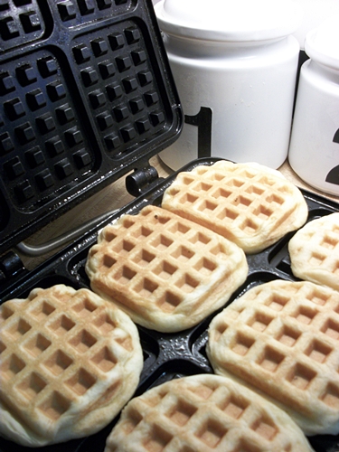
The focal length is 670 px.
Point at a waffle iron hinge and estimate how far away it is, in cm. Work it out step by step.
Pixel: (142, 180)
Endpoints: (127, 189), (157, 172)
Apparent span = √((157 − 127)² + (189 − 172)²) = 34 px
Real span ≈ 2.6 cm
Depth = focal length × real span ÷ apparent span = 670 × 2.6 ÷ 34 = 51.2 cm
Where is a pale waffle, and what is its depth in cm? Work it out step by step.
Pixel: (164, 268)
Endpoints: (88, 258), (245, 279)
Apparent span = √((245 − 88)² + (279 − 258)²) = 158 px
Real span ≈ 10.2 cm
Depth = focal length × real span ÷ apparent span = 670 × 10.2 ÷ 158 = 43.3 cm
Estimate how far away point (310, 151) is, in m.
0.549
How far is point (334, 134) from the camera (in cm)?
51.9
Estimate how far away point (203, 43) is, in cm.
51.0
